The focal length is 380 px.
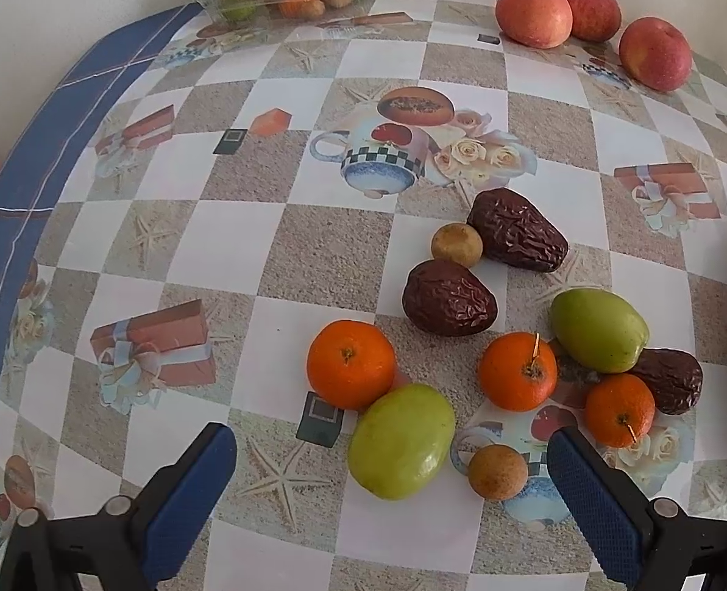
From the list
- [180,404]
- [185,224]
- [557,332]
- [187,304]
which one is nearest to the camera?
[557,332]

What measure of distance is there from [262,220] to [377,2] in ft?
1.001

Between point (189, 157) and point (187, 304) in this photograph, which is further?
point (189, 157)

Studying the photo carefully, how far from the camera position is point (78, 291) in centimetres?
21.9

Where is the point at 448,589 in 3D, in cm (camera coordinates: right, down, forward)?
(3.9, 14.0, 13.5)

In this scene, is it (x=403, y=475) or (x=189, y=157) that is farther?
(x=189, y=157)

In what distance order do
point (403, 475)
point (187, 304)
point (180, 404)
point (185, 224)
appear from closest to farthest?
point (403, 475), point (180, 404), point (187, 304), point (185, 224)

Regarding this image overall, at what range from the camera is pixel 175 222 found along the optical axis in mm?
228

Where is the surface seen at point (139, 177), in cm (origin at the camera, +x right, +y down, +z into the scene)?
(-17.9, -9.5, 24.9)

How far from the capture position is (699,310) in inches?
6.64

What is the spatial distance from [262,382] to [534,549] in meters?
0.162

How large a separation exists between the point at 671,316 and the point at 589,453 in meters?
0.158

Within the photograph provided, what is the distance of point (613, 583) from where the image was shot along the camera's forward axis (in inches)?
4.72

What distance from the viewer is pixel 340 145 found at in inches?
9.20

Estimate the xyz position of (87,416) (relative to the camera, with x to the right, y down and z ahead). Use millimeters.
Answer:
(-181, 74, 185)

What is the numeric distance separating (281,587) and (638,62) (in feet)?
1.572

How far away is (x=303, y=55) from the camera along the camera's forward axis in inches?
10.91

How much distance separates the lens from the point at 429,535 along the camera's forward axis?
14.7 cm

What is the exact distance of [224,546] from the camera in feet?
0.501

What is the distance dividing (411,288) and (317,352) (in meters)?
0.050

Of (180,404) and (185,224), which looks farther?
(185,224)

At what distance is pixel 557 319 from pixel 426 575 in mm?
139

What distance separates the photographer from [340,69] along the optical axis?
264 mm
